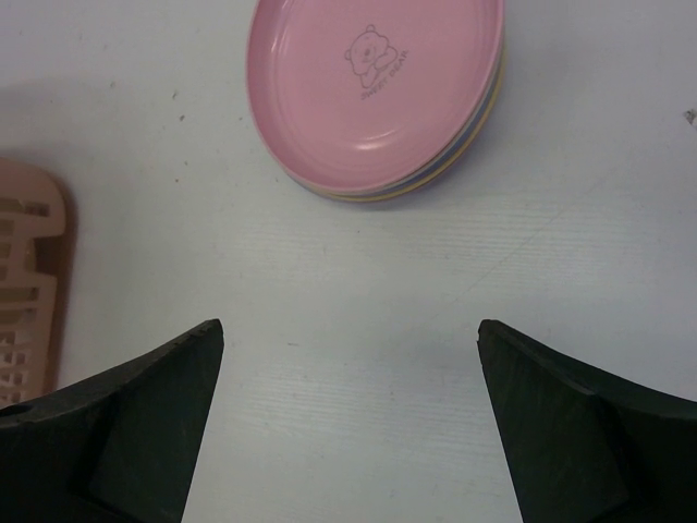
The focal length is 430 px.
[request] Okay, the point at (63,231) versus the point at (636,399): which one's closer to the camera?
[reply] That's the point at (636,399).
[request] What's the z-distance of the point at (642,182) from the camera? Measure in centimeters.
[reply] 28.7 cm or so.
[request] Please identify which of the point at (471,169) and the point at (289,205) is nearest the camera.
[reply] The point at (471,169), by the look of it.
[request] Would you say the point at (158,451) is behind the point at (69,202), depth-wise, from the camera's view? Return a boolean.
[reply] False
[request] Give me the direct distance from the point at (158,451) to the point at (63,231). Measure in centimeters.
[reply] My estimate is 45.2 cm.
